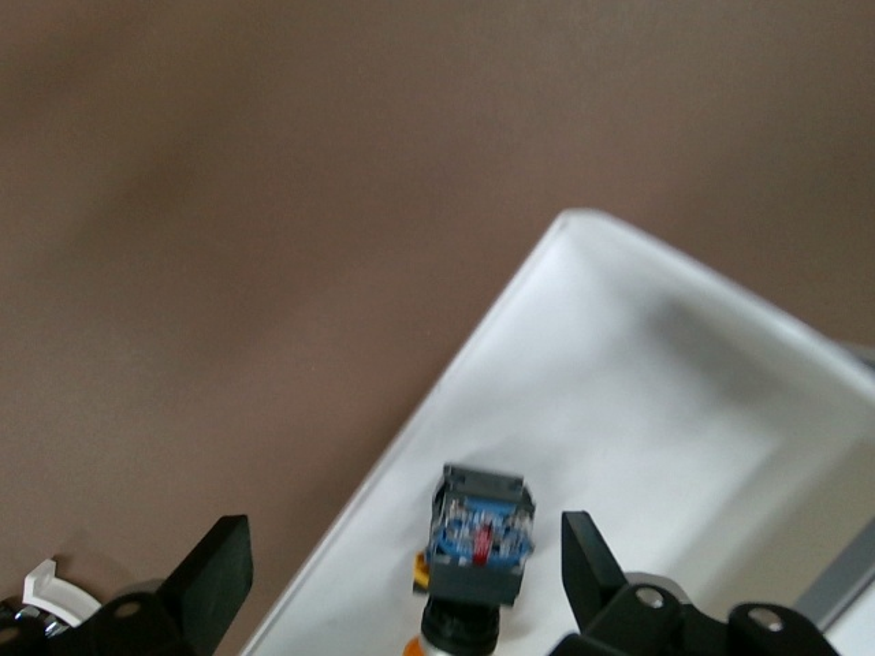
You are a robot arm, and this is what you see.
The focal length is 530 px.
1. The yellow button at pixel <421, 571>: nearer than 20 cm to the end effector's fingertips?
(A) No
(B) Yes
B
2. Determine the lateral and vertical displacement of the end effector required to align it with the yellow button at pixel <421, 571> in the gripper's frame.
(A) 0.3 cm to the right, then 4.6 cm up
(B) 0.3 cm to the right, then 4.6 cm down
B
